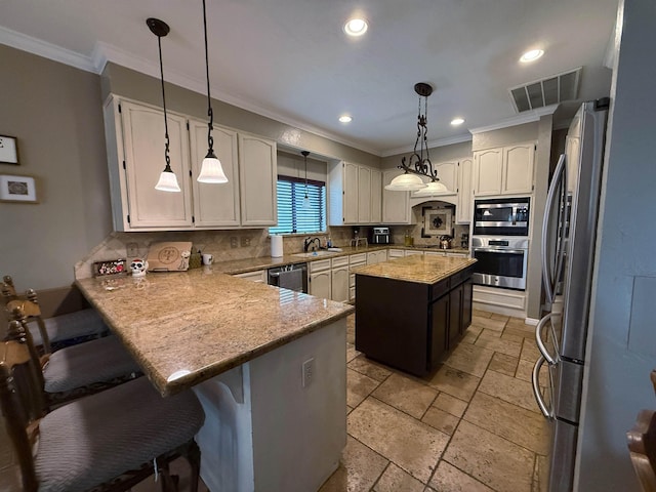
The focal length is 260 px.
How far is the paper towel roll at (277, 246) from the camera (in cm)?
359.0
